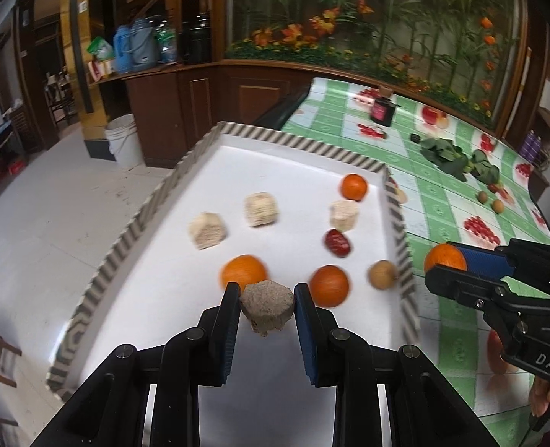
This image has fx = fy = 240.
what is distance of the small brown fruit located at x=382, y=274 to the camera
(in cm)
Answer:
17.9 centimeters
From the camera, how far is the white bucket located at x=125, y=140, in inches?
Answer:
54.7 inches
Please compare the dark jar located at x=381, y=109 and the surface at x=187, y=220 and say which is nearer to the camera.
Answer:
the surface at x=187, y=220
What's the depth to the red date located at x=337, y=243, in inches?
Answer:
7.9 inches
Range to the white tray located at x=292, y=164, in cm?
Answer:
29.3 centimeters
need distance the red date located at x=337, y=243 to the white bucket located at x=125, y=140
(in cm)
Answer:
176.1 centimeters
